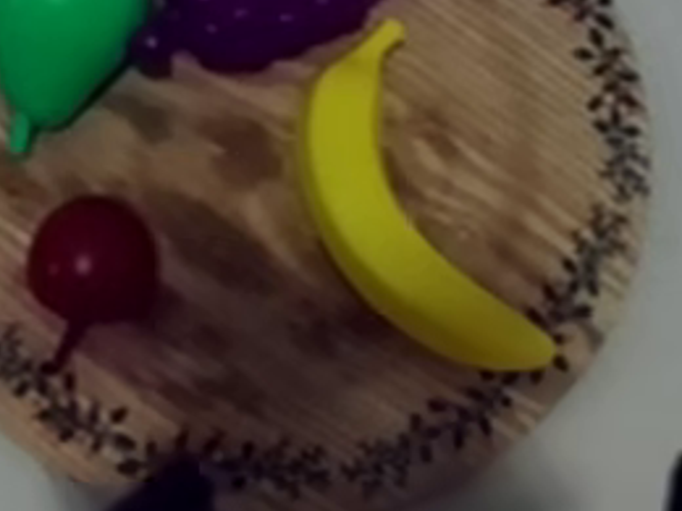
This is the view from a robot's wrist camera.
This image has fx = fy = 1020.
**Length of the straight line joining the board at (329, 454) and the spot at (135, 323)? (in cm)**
9 centimeters

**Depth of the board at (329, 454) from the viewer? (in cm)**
37 centimeters

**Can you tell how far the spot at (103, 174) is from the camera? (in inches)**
15 inches

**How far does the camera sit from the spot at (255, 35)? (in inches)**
15 inches

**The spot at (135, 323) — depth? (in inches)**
15 inches

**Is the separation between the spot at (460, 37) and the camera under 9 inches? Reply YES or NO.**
NO

